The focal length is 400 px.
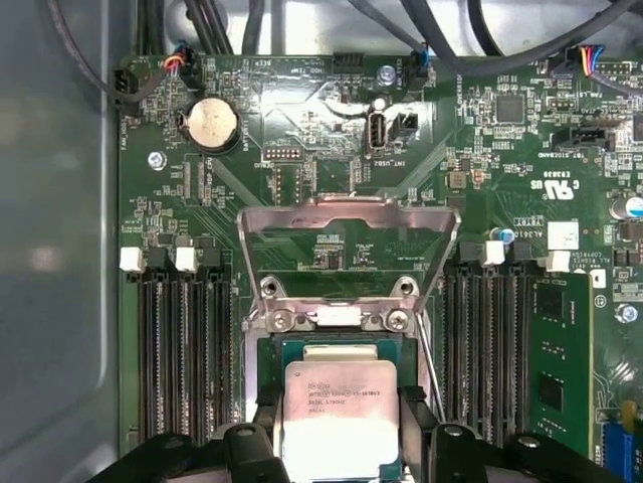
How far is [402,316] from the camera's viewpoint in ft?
0.525

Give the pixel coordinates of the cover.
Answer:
[352,208]

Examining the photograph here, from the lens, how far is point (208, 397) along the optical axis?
0.162 metres

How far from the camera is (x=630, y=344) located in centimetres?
16.5

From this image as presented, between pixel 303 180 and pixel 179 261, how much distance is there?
0.192 feet

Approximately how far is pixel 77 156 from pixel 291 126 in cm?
8.0

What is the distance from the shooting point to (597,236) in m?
0.165

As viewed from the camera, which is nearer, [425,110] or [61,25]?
[61,25]

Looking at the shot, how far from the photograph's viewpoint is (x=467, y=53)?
0.583 ft

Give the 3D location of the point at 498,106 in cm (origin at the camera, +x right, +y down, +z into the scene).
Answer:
(7.5, -5.8, 16.5)

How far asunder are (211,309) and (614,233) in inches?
6.71

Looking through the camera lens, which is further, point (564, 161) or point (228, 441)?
point (564, 161)

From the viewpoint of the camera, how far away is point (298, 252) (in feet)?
0.538

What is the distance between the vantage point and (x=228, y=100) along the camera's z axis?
0.164m

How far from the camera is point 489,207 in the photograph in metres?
0.165

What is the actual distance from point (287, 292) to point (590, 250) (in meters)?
0.128

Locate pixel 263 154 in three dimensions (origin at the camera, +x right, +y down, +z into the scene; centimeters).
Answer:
(-2.3, -3.8, 16.4)

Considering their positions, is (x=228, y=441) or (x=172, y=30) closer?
(x=228, y=441)

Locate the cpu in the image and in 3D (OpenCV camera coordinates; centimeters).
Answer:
[337,397], at (0.7, 5.6, 14.7)
